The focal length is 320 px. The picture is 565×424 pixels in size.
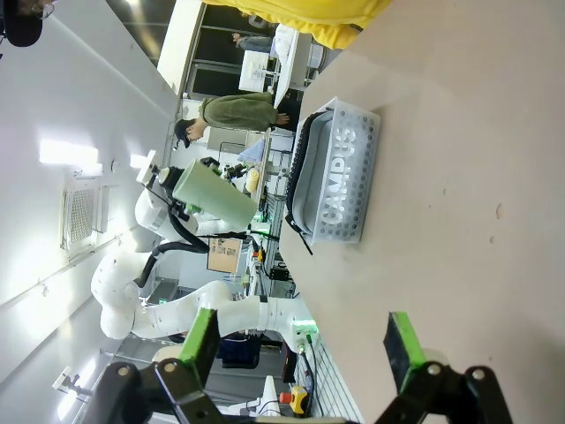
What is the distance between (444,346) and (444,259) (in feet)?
0.293

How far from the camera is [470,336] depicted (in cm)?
24.0

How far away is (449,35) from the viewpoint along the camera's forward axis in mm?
271

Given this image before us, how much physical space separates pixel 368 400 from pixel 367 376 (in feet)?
0.113

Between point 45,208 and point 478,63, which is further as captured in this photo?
point 45,208

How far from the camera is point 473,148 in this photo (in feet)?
0.819

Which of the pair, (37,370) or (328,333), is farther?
(37,370)

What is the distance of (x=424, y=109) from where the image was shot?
347 mm

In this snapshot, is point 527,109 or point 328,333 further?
point 328,333

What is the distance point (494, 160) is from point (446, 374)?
0.205 m

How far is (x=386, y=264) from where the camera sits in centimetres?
43.9

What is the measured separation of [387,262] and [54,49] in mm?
3891

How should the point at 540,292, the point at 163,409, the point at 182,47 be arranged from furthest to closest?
1. the point at 182,47
2. the point at 540,292
3. the point at 163,409

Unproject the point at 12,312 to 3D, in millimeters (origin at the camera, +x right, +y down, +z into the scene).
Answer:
(-2522, 859, 2231)

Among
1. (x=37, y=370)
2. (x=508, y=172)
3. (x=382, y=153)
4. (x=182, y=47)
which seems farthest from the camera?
(x=182, y=47)

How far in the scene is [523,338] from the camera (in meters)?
0.171

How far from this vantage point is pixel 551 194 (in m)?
0.156

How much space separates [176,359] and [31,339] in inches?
141.16

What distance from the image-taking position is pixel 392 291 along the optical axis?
1.358ft

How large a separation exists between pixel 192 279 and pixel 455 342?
4.826 m

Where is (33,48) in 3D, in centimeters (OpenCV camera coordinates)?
(-248.4, -176.6, 222.1)

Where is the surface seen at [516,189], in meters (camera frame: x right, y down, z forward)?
(0.178, -0.024, 0.192)

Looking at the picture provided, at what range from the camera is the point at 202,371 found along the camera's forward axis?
0.108 metres
